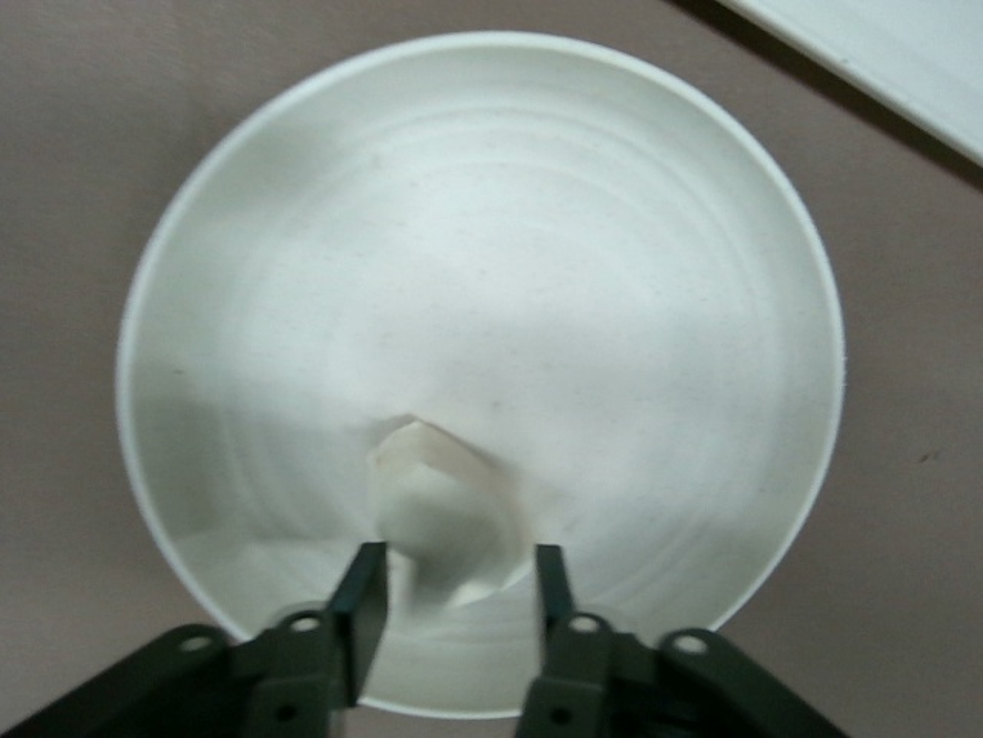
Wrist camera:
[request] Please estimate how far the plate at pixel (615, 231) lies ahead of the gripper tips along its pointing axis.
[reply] About 1.4 cm
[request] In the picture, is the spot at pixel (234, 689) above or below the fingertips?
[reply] Below
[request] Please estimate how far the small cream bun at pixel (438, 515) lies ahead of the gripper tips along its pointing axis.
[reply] About 0.8 cm
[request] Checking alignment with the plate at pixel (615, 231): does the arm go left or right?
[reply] Right
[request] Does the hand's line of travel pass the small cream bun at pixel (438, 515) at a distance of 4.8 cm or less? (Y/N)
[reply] Y
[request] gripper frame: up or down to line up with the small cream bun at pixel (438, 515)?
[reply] Up
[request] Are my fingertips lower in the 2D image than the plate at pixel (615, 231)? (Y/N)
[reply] Y
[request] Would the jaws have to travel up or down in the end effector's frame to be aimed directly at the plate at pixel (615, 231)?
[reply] Up
